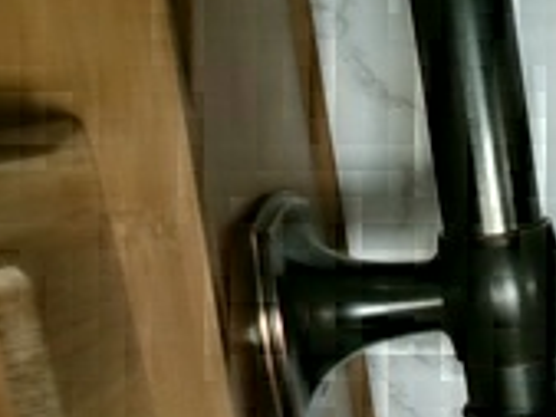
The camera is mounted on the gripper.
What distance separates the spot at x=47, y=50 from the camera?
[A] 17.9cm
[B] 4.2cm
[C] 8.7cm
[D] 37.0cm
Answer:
A
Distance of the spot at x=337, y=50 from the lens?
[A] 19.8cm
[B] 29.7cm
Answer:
B
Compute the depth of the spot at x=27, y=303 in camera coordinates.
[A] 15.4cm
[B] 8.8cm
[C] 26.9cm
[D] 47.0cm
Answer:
A
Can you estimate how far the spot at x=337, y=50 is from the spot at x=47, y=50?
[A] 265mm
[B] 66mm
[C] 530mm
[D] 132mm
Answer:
D
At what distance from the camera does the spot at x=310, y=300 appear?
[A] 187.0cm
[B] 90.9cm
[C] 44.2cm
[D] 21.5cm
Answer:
D
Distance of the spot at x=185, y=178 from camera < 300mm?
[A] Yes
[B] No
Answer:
A
